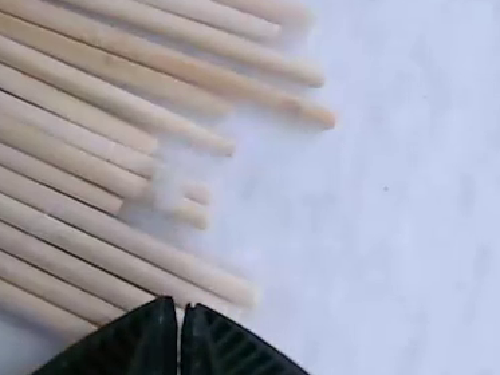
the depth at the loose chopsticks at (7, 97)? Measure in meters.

0.144

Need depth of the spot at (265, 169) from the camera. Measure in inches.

6.0

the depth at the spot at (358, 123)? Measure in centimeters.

15.7

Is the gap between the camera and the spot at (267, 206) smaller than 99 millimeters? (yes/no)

no

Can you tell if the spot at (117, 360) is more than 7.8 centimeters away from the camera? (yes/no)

yes

